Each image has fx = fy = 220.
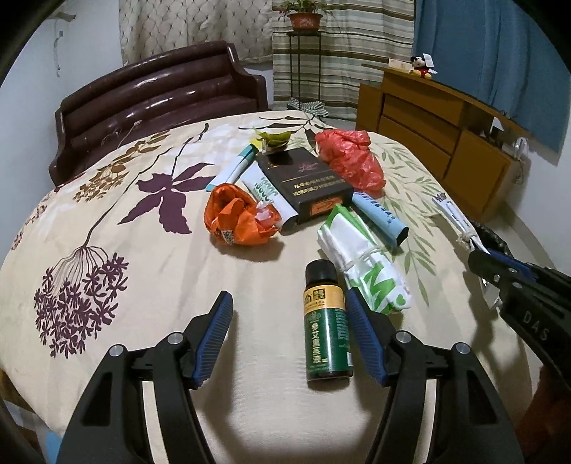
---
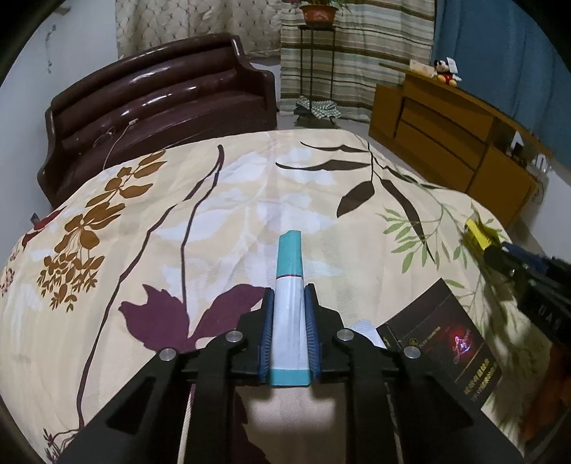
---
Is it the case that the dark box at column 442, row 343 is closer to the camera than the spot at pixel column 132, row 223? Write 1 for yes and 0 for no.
1
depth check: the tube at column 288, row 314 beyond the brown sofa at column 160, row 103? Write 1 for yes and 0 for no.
0
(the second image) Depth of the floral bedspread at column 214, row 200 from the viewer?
roughly 7.7 in
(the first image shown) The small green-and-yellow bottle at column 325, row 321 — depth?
roughly 4.0 in
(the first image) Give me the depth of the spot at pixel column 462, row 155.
roughly 34.4 in
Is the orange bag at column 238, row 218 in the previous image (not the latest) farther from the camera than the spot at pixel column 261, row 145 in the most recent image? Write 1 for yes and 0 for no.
0
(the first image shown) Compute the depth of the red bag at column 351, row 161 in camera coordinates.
roughly 7.6 in
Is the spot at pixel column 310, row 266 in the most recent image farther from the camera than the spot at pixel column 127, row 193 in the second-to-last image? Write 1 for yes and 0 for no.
0
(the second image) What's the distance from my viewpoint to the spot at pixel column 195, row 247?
roughly 6.0 in
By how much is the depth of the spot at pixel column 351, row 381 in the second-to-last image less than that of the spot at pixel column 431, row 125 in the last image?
36.1 in
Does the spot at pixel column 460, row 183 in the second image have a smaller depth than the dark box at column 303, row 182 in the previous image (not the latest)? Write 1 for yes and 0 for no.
0
